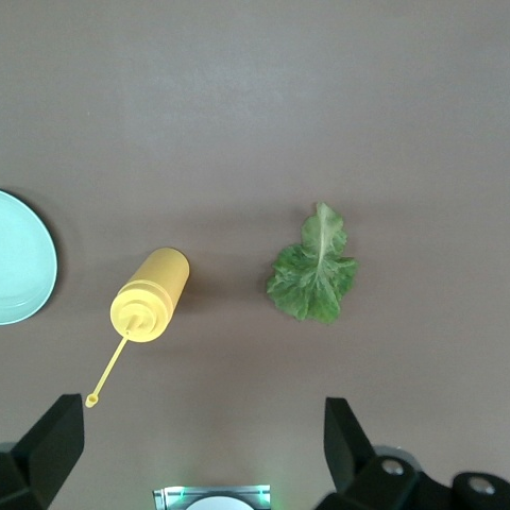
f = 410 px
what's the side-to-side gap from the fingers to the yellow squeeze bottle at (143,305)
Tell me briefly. 3.1 inches to the left or so.
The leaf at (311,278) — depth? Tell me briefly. The leaf at (311,278) sits about 22.2 inches away.
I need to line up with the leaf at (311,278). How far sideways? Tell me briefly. It's 4.7 inches to the right.
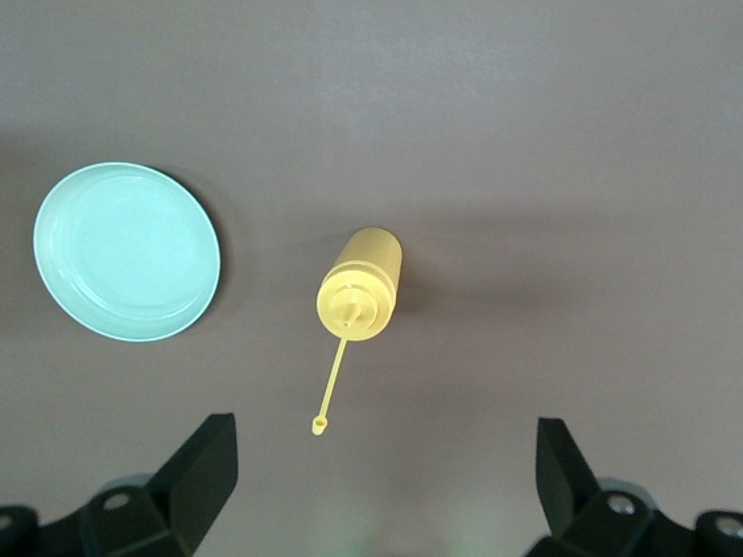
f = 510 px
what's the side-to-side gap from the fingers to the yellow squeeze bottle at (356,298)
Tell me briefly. 1.6 inches to the left or so.
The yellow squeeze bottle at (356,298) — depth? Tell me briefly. The yellow squeeze bottle at (356,298) sits about 15.9 inches away.
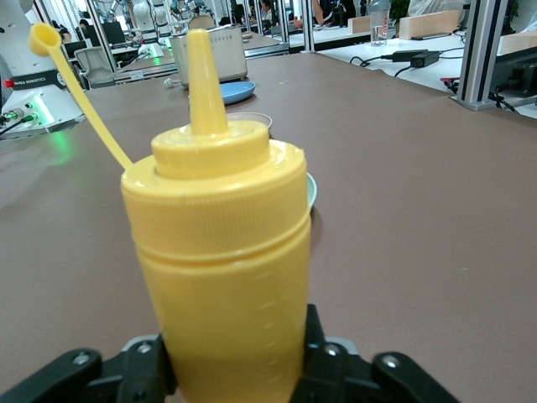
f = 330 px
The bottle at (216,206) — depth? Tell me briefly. The bottle at (216,206) sits about 2.9 inches away.
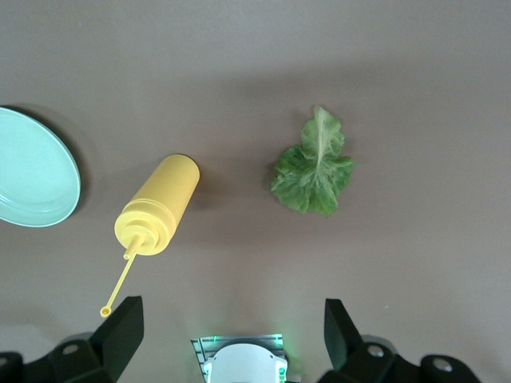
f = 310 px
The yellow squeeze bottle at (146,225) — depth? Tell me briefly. The yellow squeeze bottle at (146,225) sits about 12.7 inches away.
